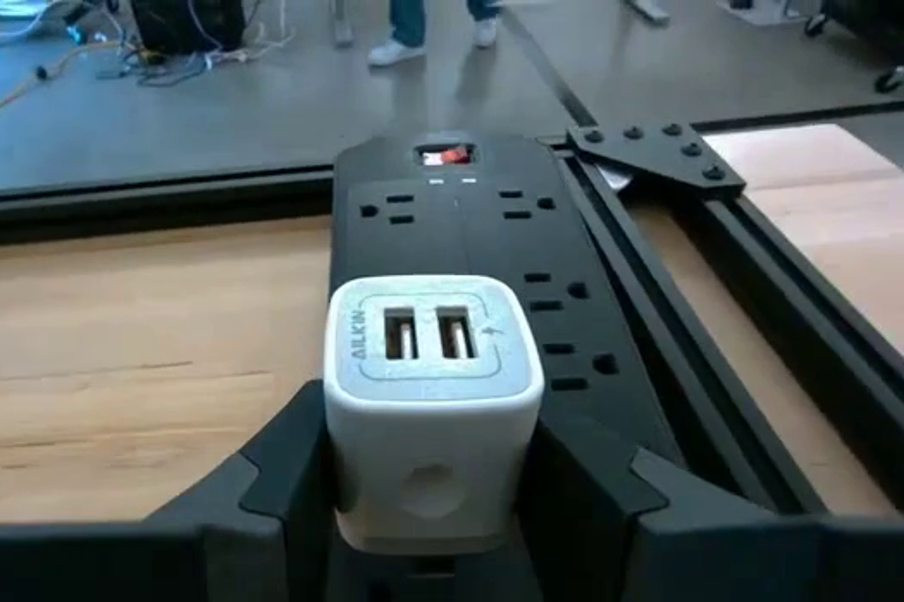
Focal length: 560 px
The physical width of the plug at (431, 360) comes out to 3.0 centimeters.
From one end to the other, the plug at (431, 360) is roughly 4.9 centimeters.
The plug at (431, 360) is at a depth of 8.3 centimeters.
